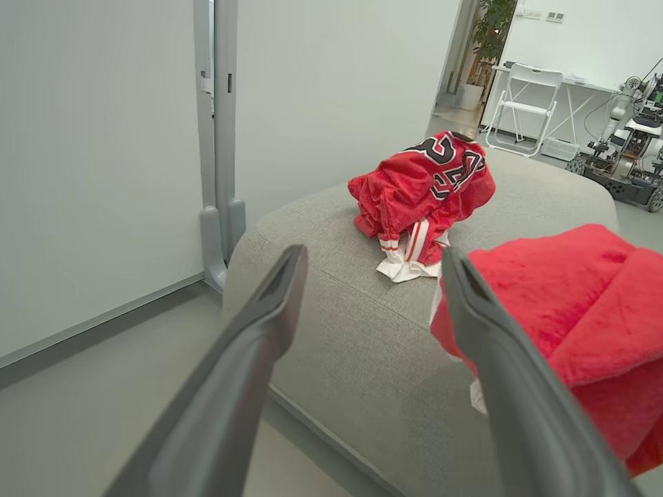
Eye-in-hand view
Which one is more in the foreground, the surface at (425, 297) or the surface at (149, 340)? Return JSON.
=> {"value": "surface at (425, 297)"}
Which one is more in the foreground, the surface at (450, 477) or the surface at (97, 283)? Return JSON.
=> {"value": "surface at (450, 477)"}
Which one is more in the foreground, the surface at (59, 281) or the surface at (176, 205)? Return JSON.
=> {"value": "surface at (59, 281)"}
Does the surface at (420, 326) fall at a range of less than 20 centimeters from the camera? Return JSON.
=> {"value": false}
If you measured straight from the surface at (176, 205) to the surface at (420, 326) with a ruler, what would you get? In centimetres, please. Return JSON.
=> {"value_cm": 52.2}
